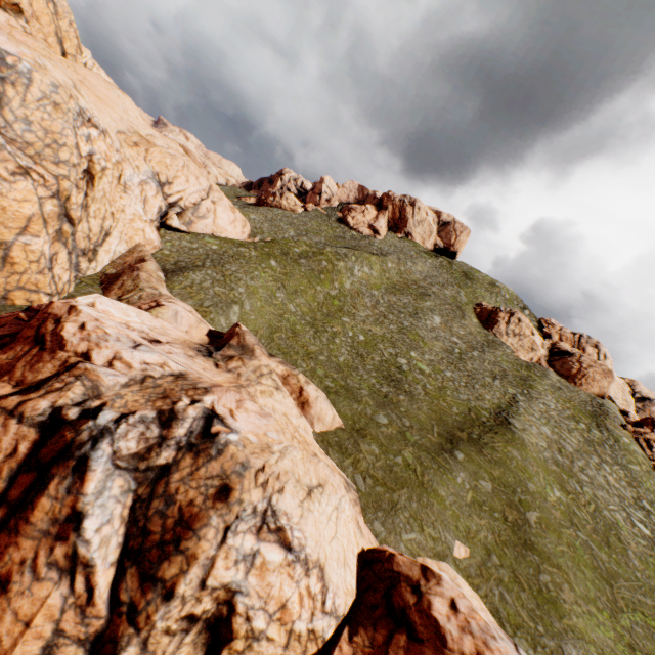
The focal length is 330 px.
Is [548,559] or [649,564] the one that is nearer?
[548,559]

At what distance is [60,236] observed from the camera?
23.0 meters

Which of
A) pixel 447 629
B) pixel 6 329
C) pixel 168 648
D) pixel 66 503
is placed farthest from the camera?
pixel 6 329

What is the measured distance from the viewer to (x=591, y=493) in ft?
94.6

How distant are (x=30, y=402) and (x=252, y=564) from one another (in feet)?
29.9

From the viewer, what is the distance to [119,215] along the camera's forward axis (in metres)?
29.3

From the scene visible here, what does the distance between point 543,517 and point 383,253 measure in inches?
2268

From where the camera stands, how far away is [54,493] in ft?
30.0

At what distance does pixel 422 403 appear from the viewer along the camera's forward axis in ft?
105

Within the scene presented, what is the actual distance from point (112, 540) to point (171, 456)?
257 cm

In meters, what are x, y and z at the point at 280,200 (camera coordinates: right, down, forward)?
(-11.03, -30.18, 77.56)

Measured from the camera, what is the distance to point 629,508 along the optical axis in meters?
30.0

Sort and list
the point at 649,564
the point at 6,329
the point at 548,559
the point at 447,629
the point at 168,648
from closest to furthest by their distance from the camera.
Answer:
the point at 168,648 < the point at 447,629 < the point at 6,329 < the point at 548,559 < the point at 649,564

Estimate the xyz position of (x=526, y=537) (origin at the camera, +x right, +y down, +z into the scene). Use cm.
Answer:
(1269, 1341, 2088)

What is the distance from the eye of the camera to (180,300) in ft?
93.3

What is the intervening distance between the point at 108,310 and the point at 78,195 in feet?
32.0

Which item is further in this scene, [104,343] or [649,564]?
[649,564]

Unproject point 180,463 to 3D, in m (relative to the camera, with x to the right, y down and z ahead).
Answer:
(-4.86, 4.49, 10.84)

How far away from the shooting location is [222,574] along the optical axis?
921cm

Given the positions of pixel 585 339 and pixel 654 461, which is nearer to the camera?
pixel 654 461

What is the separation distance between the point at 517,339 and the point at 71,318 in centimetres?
6375

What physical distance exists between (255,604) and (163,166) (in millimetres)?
39248

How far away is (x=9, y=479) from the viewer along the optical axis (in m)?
9.74
